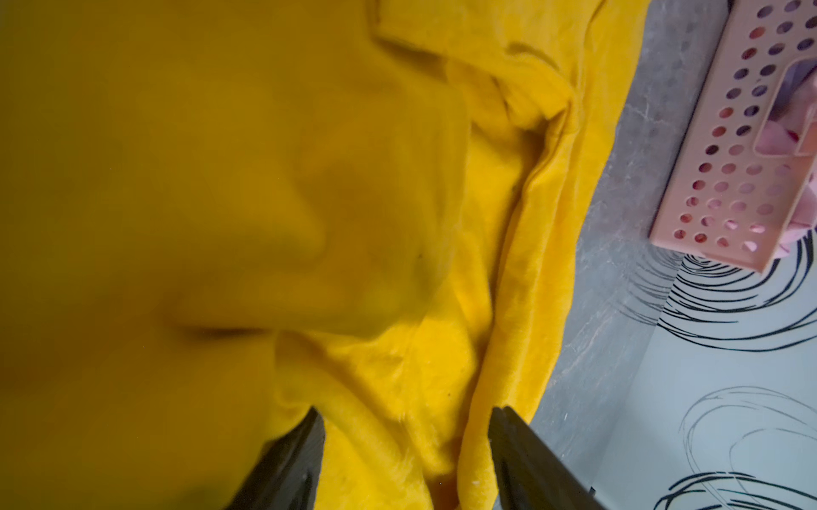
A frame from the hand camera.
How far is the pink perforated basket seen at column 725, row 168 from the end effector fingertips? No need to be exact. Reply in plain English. Estimated at 0.35 meters.
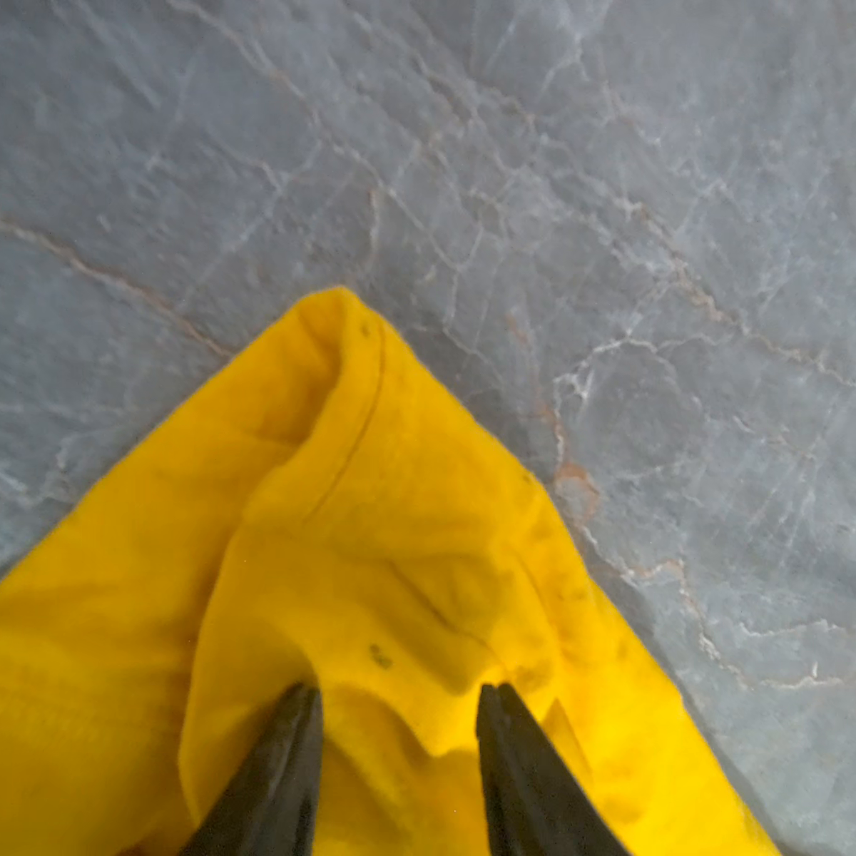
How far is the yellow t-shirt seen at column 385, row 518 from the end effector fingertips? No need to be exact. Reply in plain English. Estimated at 0.04 meters.
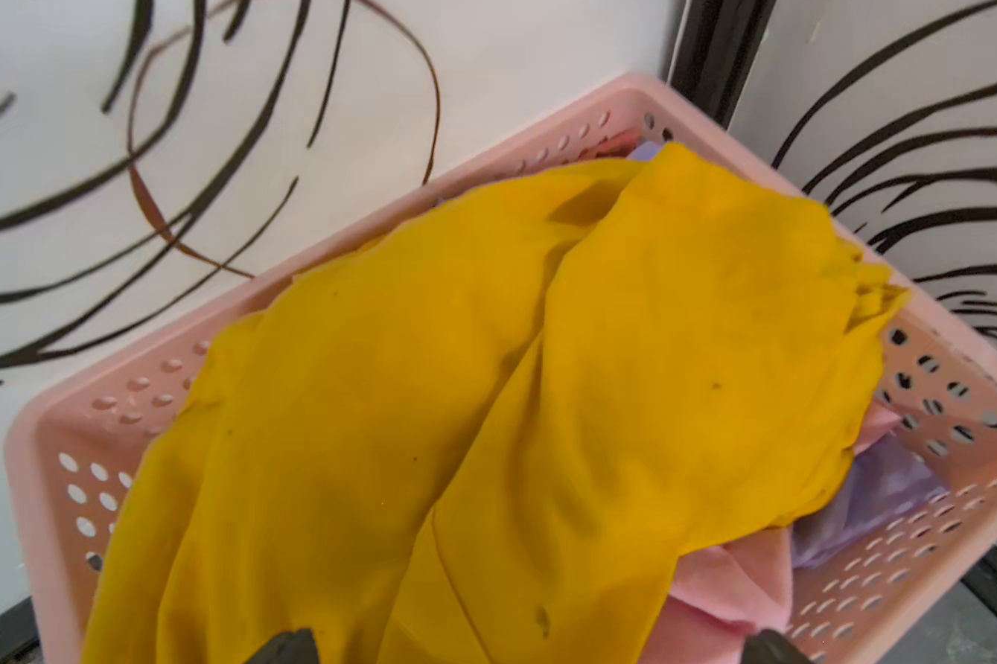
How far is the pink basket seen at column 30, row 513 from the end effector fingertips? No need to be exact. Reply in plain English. Estimated at 0.20 meters.
